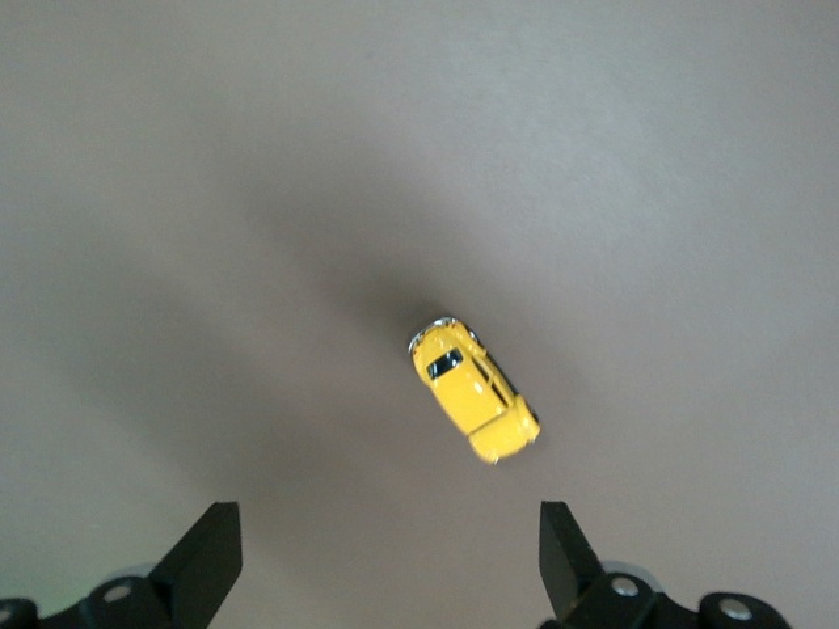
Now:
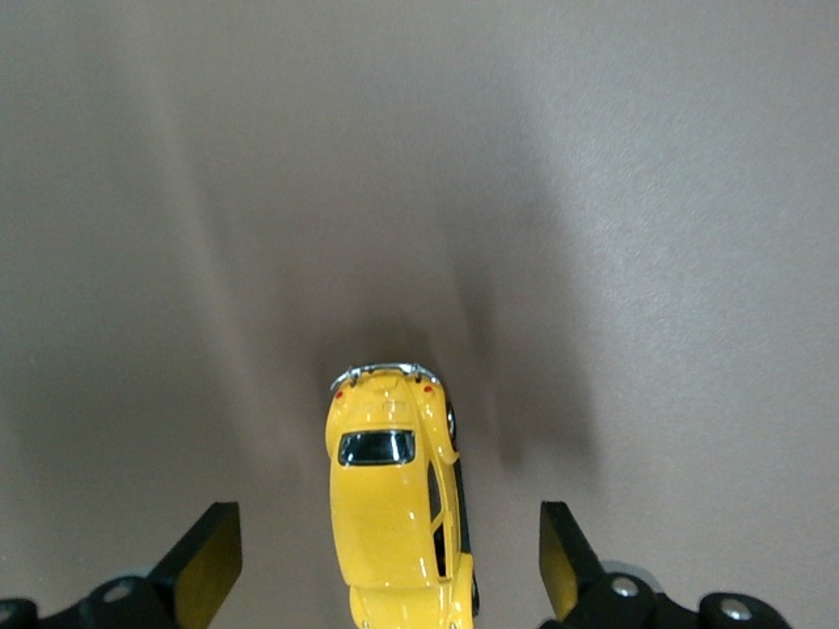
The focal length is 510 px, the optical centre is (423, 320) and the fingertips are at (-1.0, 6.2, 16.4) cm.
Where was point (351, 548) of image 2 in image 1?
[458, 415]
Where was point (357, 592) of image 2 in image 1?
[471, 436]
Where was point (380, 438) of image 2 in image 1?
[443, 359]
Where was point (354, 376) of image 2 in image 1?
[417, 340]
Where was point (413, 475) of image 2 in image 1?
[467, 367]
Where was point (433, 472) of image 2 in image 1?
[476, 362]
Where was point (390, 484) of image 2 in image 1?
[458, 376]
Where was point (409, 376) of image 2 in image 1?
[441, 325]
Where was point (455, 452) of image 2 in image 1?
[483, 348]
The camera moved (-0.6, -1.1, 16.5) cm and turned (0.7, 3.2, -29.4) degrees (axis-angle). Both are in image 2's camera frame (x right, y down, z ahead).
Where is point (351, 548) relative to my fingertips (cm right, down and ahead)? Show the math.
In image 1: (458, 415)
Lens distortion: small
Corrected for the turn = (458, 415) rotated by (-0.7, -3.2, 29.4) degrees = (378, 419)
Shift in y = 419 − 548 = -129 px
Pixels from centre = 419 − 320 = 99 px
Depth = (focal length × move down − pixels from centre × move ahead) / shift = (510 × (-1.1) − 99 × 16.5) / (-129) = (-561 − 1633.5) / (-129) = -2194.5 / (-129) = 17.0 cm
Right of the camera = (x − centre x) × depth / focal length = (351 − 423) × 17.0 / 510 = -2.4 cm
Down from the camera = (y − centre y) × depth / focal length = (548 − 320) × 17.0 / 510 = 7.6 cm
From the fingertips = (right, down, depth) − fingertips = (-2.4, 7.6, 17.0) − (-1.0, 6.2, 16.4) = (-1.4, 1.4, 0.6) cm
Between the fingers? maybe
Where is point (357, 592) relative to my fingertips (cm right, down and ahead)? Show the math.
In image 1: (471, 436)
Lens distortion: small
Corrected for the turn = (471, 436) rotated by (-0.7, -3.2, 29.4) degrees = (379, 444)
Shift in y = 444 − 592 = -148 px
Pixels from centre = 444 − 320 = 124 px
Depth = (focal length × move down − pixels from centre × move ahead) / shift = (510 × (-1.1) − 124 × 16.5) / (-148) = (-561 − 2046) / (-148) = -2607 / (-148) = 17.6 cm
Right of the camera = (x − centre x) × depth / focal length = (357 − 423) × 17.6 / 510 = -2.3 cm
Down from the camera = (y − centre y) × depth / focal length = (592 − 320) × 17.6 / 510 = 9.4 cm
From the fingertips = (right, down, depth) − fingertips = (-2.3, 9.4, 17.6) − (-1.0, 6.2, 16.4) = (-1.3, 3.2, 1.2) cm
Between the fingers? no
